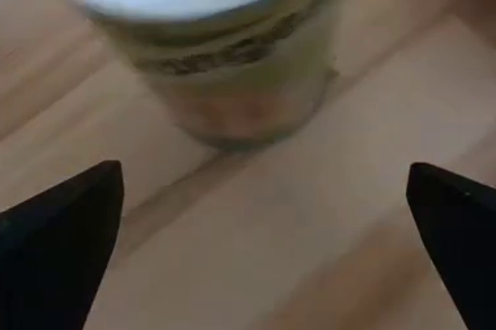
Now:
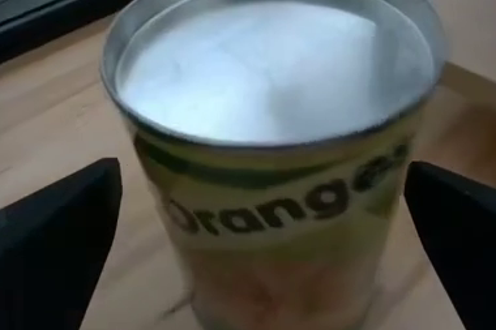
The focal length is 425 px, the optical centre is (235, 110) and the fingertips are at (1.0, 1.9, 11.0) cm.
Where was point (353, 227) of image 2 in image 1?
[280, 62]
